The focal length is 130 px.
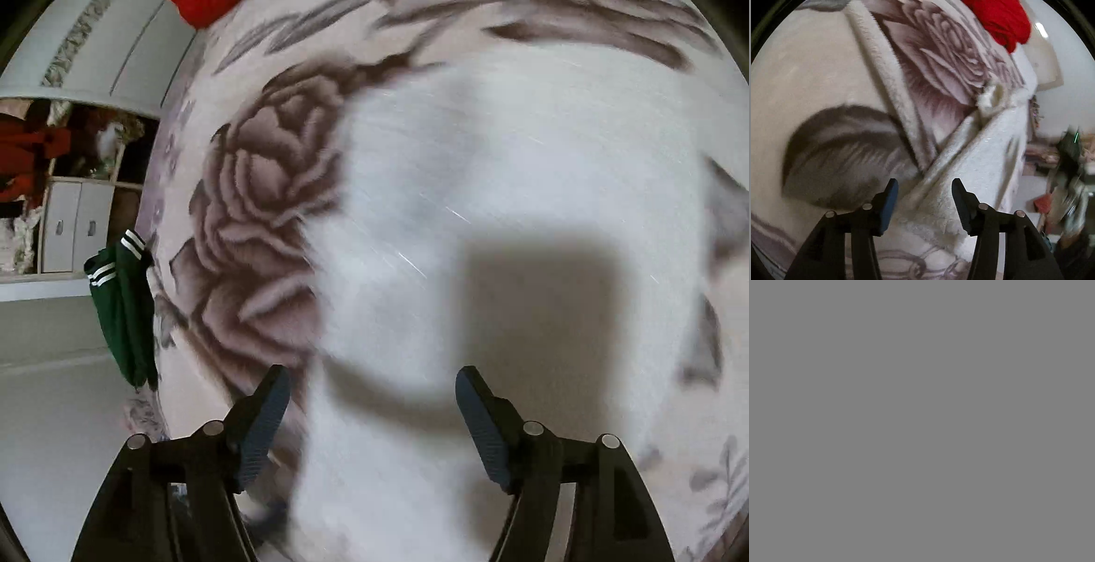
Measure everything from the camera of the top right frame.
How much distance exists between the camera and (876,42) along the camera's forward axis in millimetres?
130

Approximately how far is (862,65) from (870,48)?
3.1 centimetres

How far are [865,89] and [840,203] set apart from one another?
0.431 feet

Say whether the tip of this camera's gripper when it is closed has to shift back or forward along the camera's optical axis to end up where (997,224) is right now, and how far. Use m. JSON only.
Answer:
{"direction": "back", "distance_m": 0.072}

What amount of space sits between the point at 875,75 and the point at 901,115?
0.061 meters

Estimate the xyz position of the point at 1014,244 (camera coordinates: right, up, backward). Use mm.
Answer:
(49, -51, -44)

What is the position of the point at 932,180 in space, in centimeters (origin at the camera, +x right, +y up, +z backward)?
(1.1, -4.3, -17.2)

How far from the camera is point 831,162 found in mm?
114

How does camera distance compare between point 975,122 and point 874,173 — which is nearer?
point 874,173

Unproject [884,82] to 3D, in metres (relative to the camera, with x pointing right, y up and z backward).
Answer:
(-0.048, 0.079, -0.144)

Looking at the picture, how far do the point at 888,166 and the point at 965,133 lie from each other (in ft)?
0.445

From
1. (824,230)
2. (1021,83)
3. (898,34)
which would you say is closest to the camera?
(824,230)

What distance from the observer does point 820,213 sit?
100 mm

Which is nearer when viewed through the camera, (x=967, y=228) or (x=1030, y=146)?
(x=967, y=228)

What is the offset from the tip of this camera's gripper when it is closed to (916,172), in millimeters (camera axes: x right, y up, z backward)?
(-10, 2, -44)

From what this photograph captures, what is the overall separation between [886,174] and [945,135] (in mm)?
106

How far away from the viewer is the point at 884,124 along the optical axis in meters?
0.148

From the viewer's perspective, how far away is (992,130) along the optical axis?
0.228 meters

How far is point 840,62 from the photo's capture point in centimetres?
10.9

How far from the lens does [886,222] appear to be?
74 millimetres

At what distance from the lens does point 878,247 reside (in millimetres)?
136

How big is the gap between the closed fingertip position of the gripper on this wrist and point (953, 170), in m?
0.063

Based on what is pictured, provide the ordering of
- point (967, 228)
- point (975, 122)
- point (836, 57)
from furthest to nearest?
point (975, 122)
point (836, 57)
point (967, 228)

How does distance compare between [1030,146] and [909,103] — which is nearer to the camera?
[909,103]

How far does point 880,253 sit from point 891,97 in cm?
21.1

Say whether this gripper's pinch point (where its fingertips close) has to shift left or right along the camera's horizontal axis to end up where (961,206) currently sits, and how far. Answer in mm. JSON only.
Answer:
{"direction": "right", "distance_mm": 29}

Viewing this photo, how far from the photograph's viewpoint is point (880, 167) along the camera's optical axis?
14.5cm
